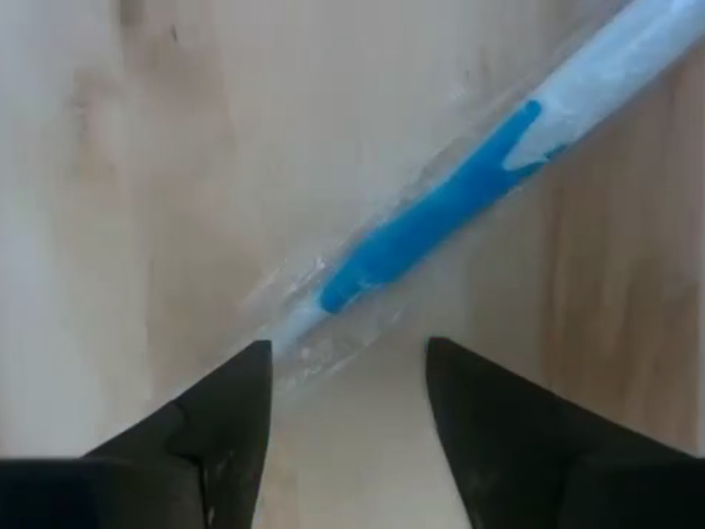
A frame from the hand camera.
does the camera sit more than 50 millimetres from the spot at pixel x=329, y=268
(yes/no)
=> yes
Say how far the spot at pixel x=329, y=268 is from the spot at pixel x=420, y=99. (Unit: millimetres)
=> 44 millimetres
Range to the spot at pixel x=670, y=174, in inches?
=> 3.8 inches
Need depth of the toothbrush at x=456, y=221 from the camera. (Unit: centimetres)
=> 10.3 centimetres
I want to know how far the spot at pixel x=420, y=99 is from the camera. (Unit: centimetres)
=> 10.6 centimetres
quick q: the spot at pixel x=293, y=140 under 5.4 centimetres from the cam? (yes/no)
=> no
